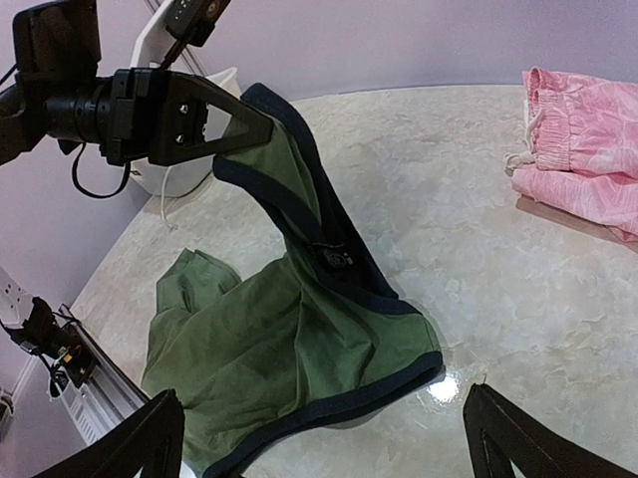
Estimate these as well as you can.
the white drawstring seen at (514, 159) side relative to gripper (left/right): right
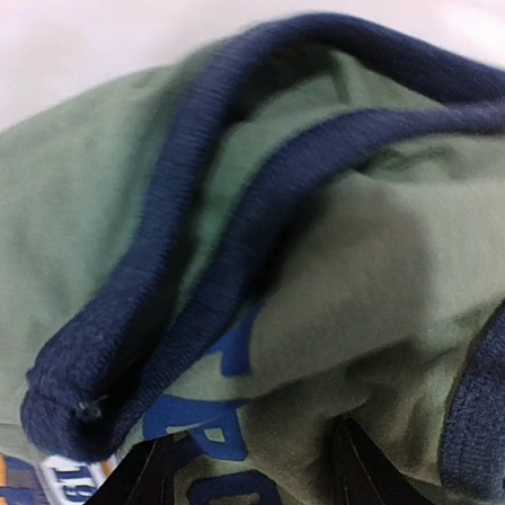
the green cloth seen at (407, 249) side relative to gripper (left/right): right
